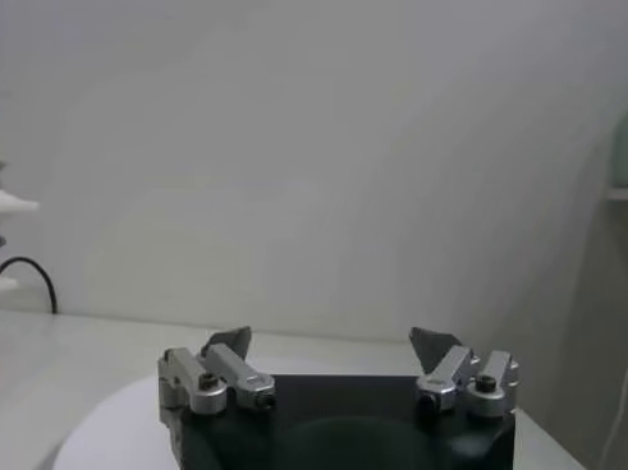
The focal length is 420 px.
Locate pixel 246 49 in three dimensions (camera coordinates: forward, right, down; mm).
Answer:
(621, -101, -276)

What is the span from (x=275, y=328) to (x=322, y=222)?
0.607 ft

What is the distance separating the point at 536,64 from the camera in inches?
25.85

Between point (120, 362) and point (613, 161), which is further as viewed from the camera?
point (613, 161)

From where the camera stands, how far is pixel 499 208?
0.676 meters

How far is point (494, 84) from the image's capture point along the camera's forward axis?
25.78 inches

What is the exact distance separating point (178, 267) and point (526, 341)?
1.925 feet

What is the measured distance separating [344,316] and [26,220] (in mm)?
510

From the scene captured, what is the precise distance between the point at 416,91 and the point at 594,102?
0.965 feet

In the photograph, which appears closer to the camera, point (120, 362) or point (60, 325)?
point (120, 362)

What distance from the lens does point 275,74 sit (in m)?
0.628

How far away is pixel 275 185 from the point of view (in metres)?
0.645

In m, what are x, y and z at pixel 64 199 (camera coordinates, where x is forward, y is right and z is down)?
(0.628, -0.377, -0.053)

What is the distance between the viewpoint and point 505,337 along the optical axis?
2.302 feet

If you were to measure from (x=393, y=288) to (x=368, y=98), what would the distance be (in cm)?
29.9

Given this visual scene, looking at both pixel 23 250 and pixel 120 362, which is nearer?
pixel 120 362

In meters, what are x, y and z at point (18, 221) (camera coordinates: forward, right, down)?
(0.626, -0.447, -0.020)

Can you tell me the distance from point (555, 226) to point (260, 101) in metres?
0.517

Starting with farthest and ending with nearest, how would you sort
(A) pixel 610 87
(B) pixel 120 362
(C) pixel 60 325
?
(A) pixel 610 87 > (C) pixel 60 325 > (B) pixel 120 362

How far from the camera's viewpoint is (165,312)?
25.69 inches

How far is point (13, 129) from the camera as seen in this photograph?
0.617 meters

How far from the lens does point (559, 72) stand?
0.661 meters

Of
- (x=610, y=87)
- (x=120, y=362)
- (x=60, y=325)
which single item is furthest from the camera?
(x=610, y=87)
